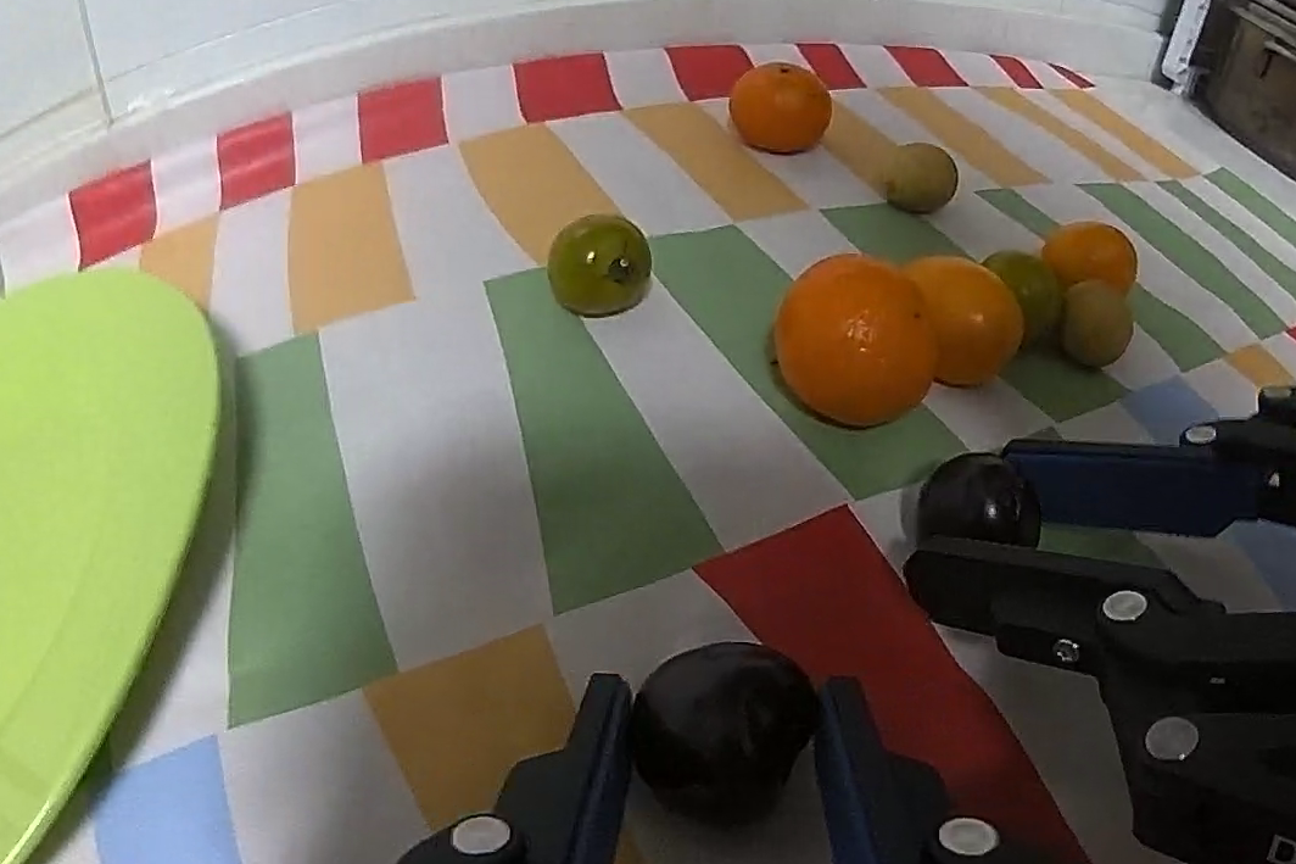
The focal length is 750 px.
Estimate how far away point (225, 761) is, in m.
0.113
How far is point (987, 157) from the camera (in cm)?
30.3
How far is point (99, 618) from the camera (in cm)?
11.3
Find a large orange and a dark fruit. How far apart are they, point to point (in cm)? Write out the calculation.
Large orange: pixel (849, 330), depth ≈ 15.8 cm
Dark fruit: pixel (720, 722), depth ≈ 10.7 cm
Gap across the image ≈ 7.5 cm
Depth gap = 15.8 − 10.7 = 5.1 cm
Distance = √(gap across the image² + depth gap²) = √(7.5² + 5.1²) = 9.1 cm
